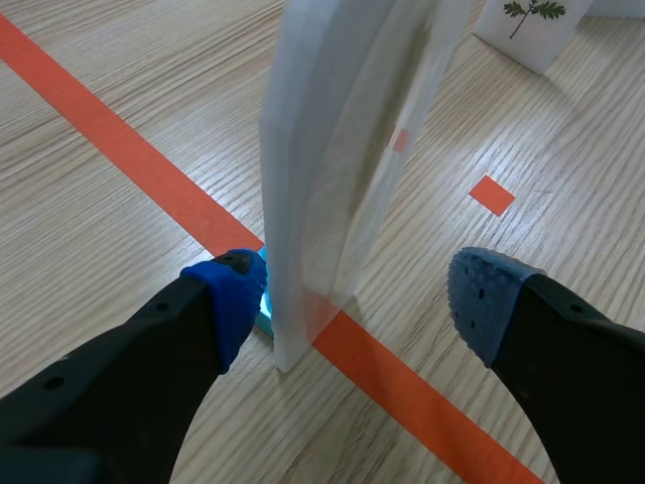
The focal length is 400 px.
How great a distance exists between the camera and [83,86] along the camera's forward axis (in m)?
0.211

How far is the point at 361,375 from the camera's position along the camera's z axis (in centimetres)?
15.7

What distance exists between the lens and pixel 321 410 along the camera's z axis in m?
0.149

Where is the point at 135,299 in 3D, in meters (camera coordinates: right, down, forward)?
(-0.077, 0.020, 0.160)

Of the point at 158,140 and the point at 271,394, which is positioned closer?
the point at 271,394

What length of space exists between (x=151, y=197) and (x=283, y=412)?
114 millimetres

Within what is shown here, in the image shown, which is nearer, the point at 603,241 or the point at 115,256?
the point at 115,256

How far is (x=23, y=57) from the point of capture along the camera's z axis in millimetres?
216

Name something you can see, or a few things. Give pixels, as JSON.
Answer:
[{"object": "upright white card", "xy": [343, 151]}]

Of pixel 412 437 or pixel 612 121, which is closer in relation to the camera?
pixel 412 437

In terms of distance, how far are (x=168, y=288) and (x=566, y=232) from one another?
19.7cm

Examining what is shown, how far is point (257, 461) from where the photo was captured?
13.8 cm

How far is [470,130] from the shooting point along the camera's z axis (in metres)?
0.232

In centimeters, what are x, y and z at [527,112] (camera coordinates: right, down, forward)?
(12.7, -8.7, 24.7)

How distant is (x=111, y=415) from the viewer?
0.071 meters

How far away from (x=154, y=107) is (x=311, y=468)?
0.626ft

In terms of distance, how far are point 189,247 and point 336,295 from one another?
0.233ft

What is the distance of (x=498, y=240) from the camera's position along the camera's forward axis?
197 mm
